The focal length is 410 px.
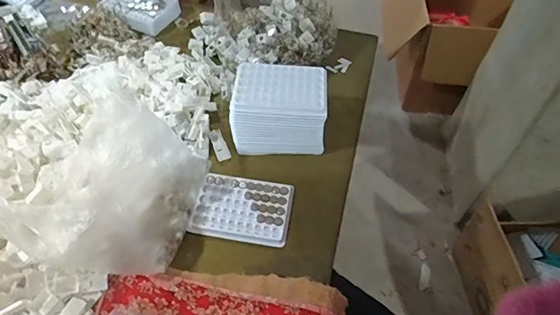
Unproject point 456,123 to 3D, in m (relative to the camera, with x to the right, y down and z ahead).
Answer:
(0.712, -0.137, 1.637)

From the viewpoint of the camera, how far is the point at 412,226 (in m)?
1.460

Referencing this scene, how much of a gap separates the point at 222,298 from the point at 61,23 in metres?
0.666

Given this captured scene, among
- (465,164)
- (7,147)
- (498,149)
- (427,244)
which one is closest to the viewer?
(7,147)

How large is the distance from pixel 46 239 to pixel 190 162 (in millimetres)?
210

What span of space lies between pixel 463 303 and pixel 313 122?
999 millimetres

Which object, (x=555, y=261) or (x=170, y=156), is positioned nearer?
(x=170, y=156)

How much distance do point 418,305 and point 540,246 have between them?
43.1 centimetres

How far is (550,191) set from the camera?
127.6 cm

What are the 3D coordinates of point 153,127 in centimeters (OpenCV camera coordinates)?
(-15.9, -3.8, 50.6)

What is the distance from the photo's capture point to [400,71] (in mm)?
1598

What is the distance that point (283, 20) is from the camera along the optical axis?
0.674 metres

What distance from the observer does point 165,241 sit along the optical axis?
507 mm

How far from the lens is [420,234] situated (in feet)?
4.749

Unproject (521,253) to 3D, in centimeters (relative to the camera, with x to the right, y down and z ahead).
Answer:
(73.9, 29.4, 125.6)

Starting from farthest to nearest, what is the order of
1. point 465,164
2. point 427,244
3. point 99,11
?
point 465,164
point 427,244
point 99,11

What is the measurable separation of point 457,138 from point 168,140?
1.407 m

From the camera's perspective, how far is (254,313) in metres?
0.468

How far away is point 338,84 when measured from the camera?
73.8cm

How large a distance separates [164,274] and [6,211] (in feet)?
0.587

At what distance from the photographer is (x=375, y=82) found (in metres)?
1.730

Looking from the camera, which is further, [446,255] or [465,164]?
[465,164]

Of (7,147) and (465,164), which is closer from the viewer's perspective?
(7,147)
